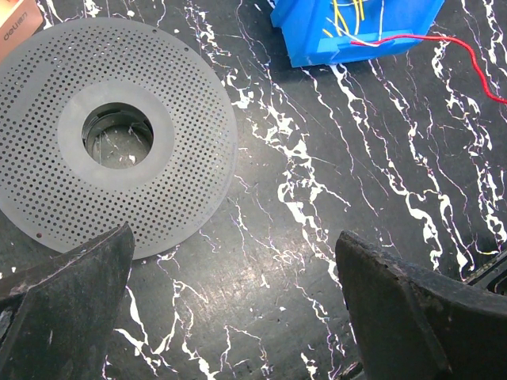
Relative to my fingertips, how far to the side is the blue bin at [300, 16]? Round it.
7 cm to the right
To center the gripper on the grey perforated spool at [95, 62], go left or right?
left
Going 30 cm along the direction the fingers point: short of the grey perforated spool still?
no
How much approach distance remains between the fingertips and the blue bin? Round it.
roughly 27 cm
